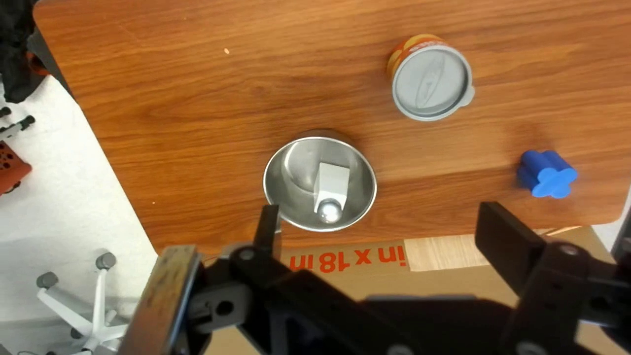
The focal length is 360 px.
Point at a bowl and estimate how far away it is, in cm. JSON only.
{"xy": [364, 190], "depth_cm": 39.8}
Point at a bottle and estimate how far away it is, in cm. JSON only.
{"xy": [332, 184], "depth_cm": 38.4}
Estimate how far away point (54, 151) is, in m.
1.26
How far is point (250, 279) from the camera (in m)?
0.10
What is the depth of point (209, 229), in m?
0.48
